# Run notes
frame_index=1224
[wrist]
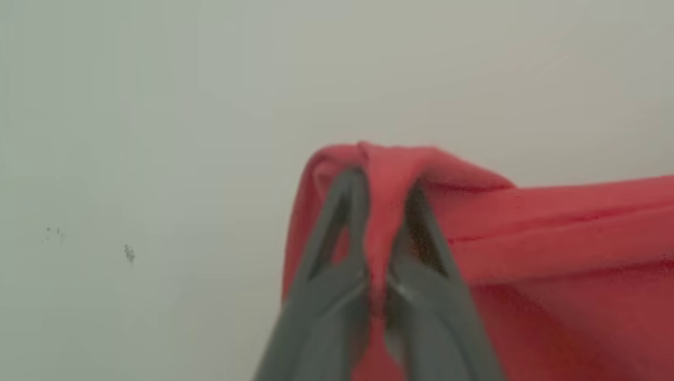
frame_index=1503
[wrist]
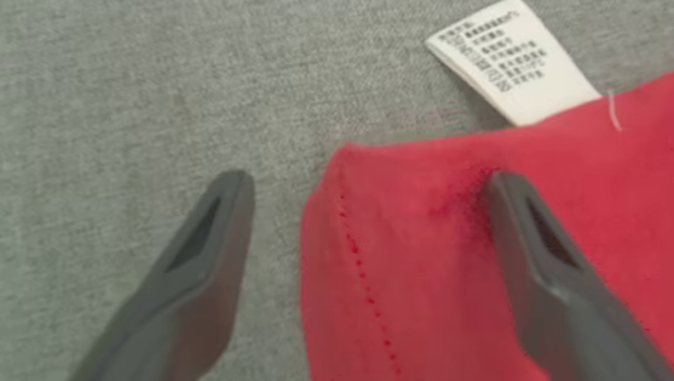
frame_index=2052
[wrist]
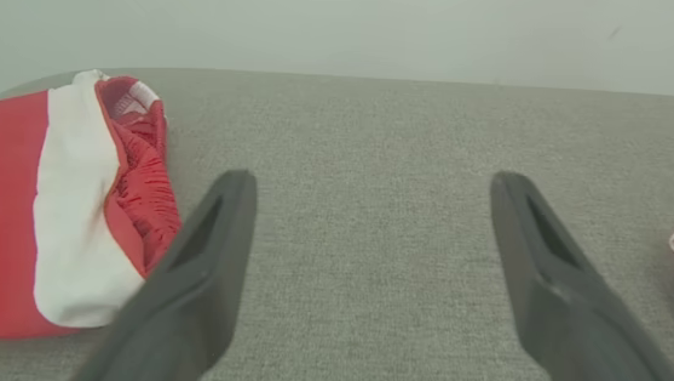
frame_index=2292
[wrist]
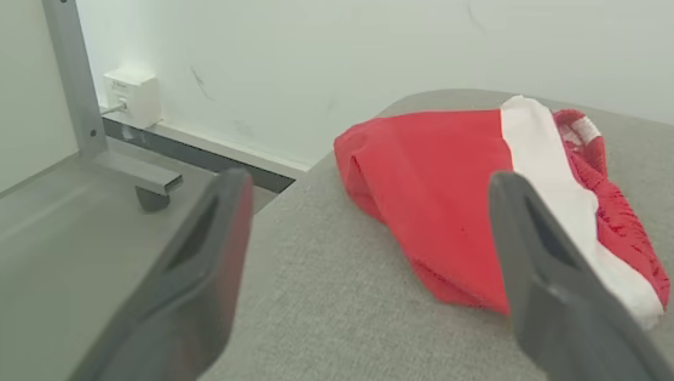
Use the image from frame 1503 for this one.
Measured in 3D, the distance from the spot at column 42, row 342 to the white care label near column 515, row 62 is eleven centimetres.
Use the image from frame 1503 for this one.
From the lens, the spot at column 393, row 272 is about eleven centimetres away.
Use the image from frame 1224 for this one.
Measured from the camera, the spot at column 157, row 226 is twenty-eight centimetres away.
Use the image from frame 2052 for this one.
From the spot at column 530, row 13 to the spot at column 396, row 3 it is fifteen centimetres.
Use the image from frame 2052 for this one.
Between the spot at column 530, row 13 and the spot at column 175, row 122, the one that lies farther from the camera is the spot at column 530, row 13.
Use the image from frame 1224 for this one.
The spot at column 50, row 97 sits twenty-four centimetres from the camera.
